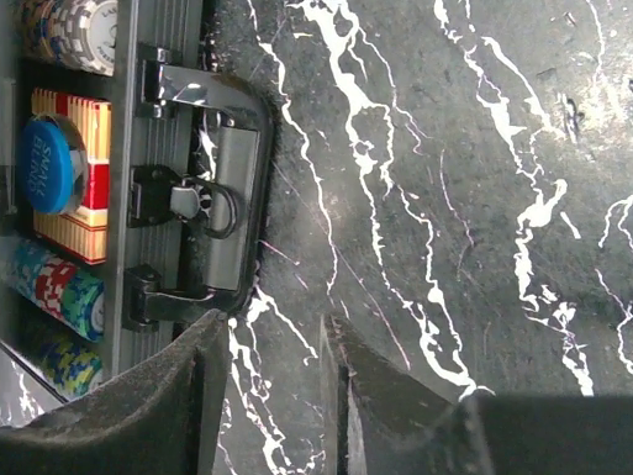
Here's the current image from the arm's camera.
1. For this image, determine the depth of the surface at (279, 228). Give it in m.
0.290 metres
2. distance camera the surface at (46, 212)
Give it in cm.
29.5 centimetres
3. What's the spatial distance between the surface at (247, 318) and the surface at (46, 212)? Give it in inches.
5.1 inches
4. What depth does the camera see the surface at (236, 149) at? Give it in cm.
27.4 centimetres
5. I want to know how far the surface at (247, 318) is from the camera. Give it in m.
0.313 metres
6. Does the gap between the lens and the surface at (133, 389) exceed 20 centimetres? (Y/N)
N
